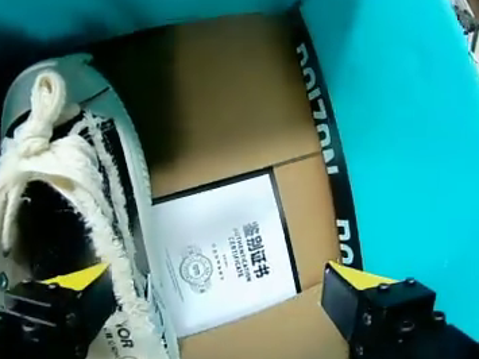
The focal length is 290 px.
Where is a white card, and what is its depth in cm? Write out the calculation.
Location: (221, 251)
Endpoints: (166, 267), (288, 235)
Apparent size = sqrt((288 - 166)^2 + (267 - 235)^2) = 126 px
True size: about 10.2 cm
Depth = focal length * true size / apparent size = 290 * 10.2 / 126 = 23.5 cm
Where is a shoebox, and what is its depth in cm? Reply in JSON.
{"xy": [382, 116], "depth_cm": 16.7}
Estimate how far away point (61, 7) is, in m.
0.141
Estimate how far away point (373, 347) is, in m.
0.066
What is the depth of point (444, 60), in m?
0.110
